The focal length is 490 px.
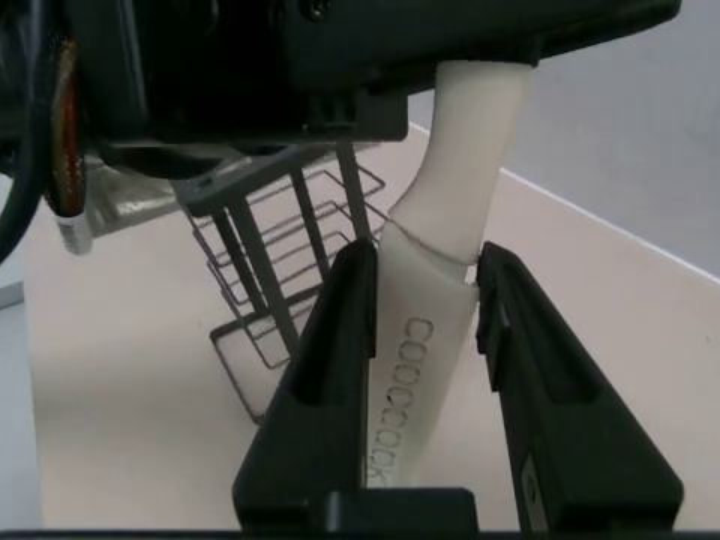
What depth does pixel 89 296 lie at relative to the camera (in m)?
0.52

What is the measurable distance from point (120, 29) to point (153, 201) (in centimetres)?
59.7

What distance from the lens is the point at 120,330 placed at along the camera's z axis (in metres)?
0.47

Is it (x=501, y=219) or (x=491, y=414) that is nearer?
(x=491, y=414)

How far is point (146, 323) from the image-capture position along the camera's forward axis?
47.0 centimetres

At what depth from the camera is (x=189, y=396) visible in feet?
1.30

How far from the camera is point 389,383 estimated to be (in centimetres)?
12.7

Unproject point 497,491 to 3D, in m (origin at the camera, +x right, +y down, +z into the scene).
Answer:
(0.091, 0.146, 0.318)

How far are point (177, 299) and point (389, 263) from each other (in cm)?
42.0

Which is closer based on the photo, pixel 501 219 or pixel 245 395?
pixel 245 395

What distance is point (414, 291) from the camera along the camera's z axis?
0.371 ft

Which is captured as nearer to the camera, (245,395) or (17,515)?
(245,395)

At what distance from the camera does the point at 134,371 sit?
0.43 metres

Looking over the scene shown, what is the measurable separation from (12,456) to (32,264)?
0.91 meters

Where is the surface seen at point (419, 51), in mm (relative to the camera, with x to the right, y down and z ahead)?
(11, -42, 93)

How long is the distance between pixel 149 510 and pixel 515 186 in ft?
1.62

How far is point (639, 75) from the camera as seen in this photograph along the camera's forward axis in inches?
17.80

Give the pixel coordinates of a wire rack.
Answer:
(284, 257)
